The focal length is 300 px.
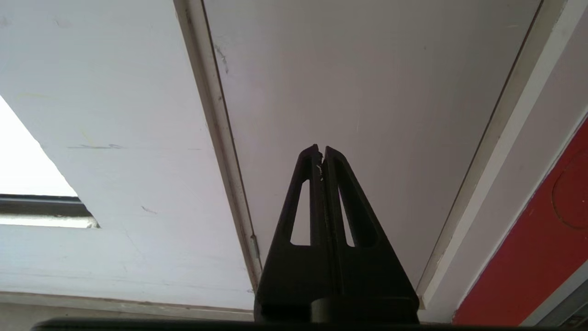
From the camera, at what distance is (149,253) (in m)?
0.92

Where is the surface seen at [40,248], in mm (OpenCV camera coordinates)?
(-840, 269, 972)

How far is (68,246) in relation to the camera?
94.8 centimetres

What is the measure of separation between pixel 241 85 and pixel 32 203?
83.6 centimetres

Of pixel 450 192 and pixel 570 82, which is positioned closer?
pixel 570 82

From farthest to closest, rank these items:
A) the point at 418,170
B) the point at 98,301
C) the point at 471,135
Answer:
the point at 98,301
the point at 418,170
the point at 471,135

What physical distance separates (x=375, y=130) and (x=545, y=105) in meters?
0.28

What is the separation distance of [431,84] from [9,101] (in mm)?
824

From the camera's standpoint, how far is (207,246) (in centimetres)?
86.4

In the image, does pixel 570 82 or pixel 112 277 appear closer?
pixel 570 82

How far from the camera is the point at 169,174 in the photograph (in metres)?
0.69

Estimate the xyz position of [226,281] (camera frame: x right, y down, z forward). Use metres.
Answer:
(-0.230, 0.382, 0.993)

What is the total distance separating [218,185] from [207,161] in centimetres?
7.4

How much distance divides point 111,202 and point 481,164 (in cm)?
89.3

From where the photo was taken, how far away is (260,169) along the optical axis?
2.291 ft

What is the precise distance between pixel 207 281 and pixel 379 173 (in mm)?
699

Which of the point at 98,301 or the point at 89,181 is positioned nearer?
the point at 89,181

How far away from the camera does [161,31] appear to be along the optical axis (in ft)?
1.57

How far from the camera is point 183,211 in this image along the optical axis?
2.527ft

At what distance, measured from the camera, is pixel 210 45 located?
522 millimetres

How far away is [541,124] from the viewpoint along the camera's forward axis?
517 mm

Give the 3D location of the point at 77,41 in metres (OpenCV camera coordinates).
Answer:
(-0.370, -0.214, 0.502)

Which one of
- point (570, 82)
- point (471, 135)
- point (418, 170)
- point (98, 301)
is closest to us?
point (570, 82)
